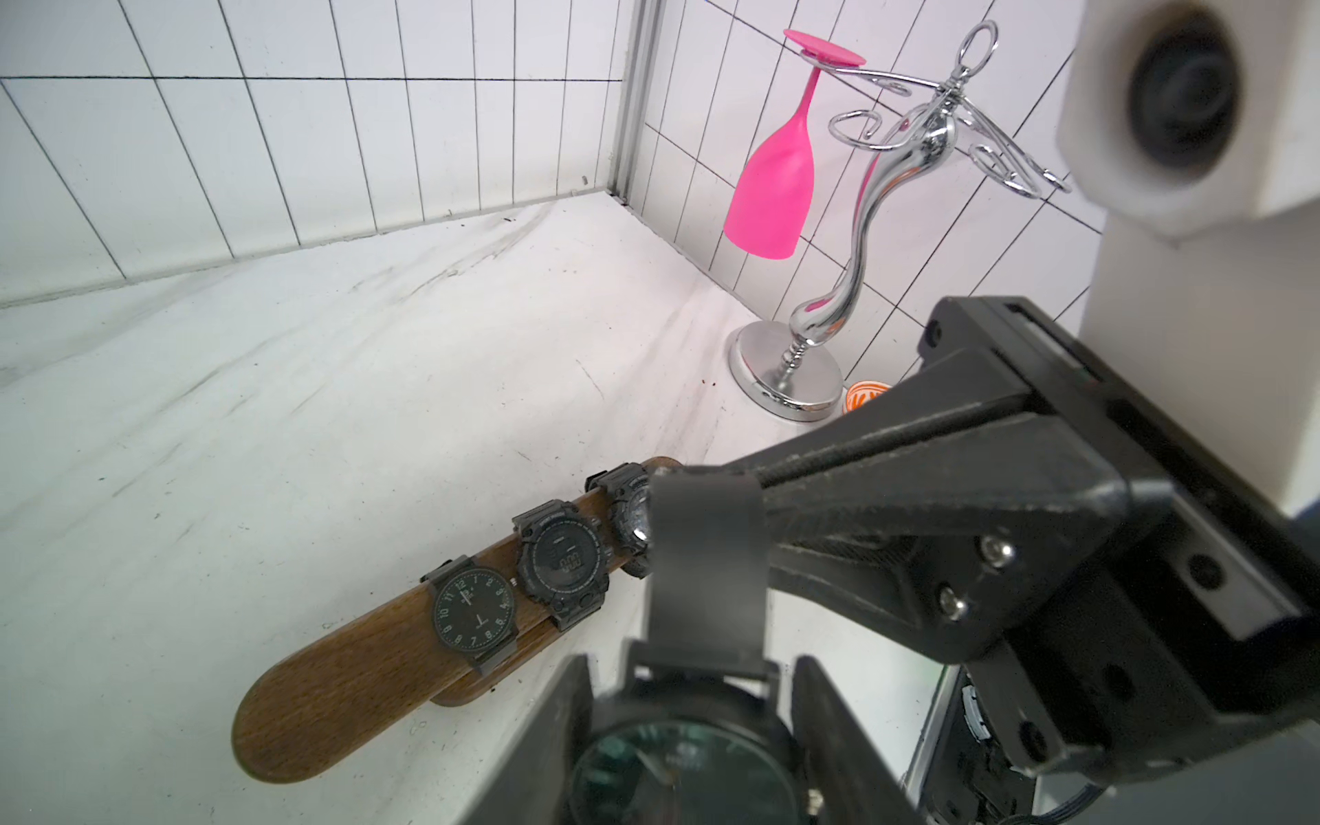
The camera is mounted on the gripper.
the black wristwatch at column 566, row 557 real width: 4.9 cm
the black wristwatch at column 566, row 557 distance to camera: 25.9 cm
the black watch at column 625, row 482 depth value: 29.2 cm
